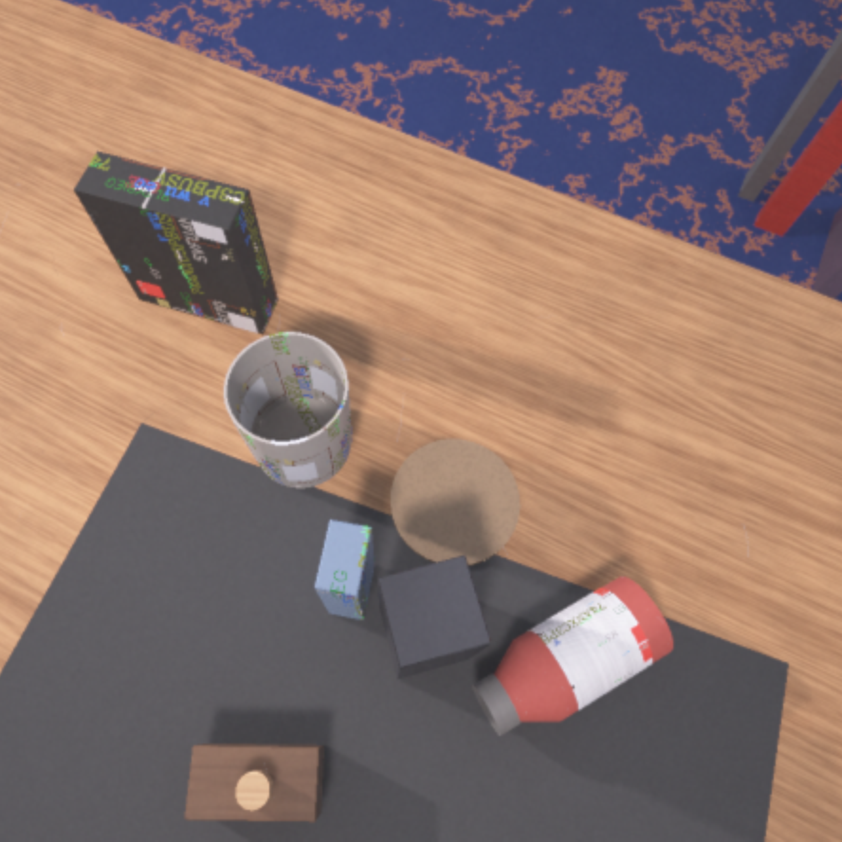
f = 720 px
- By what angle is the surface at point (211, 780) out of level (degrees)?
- ~0 degrees
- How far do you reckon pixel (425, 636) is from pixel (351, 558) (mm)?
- ~54 mm
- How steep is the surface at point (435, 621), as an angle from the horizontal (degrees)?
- ~0 degrees
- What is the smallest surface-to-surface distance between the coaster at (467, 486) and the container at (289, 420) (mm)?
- ~36 mm
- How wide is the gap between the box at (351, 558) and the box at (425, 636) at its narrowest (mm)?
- ~8 mm
